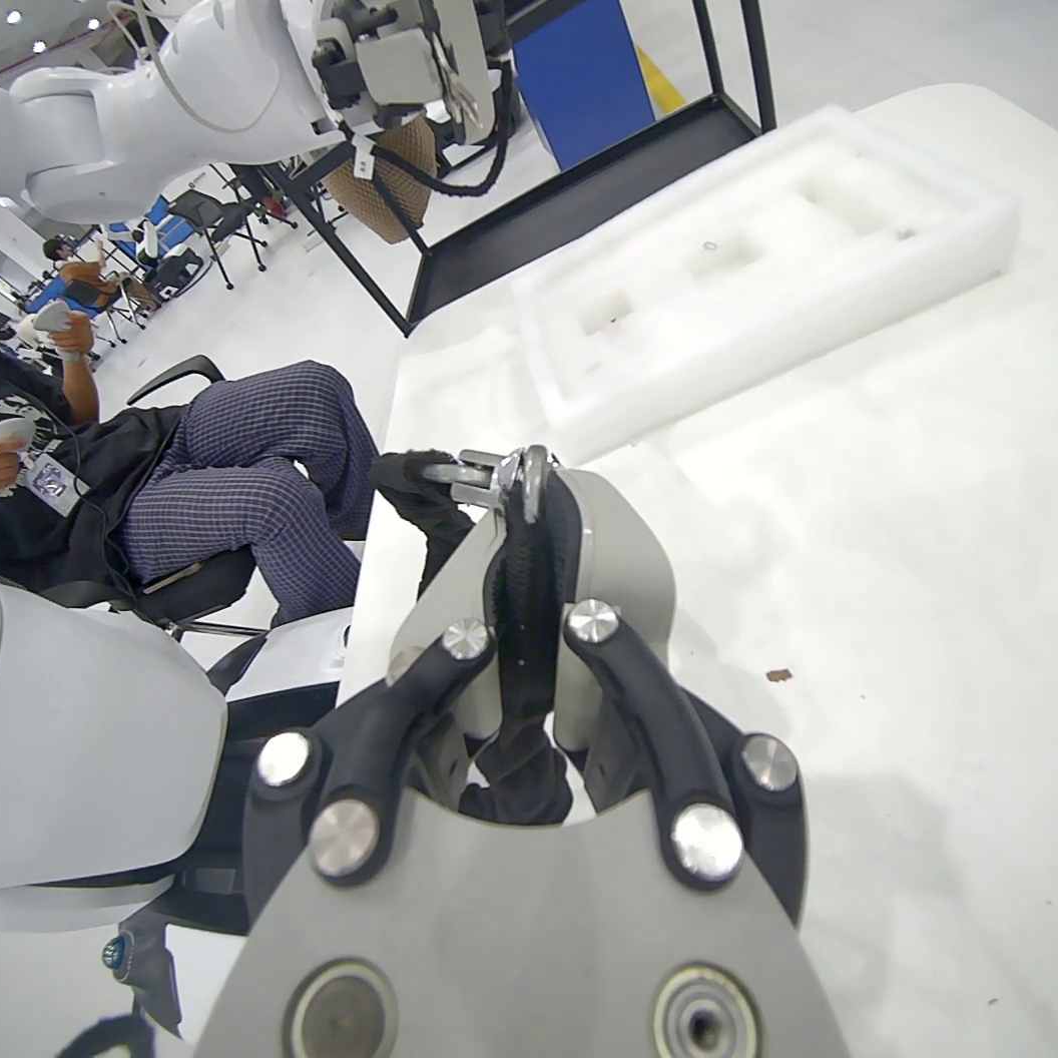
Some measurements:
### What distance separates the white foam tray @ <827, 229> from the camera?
29.6 cm from the camera.

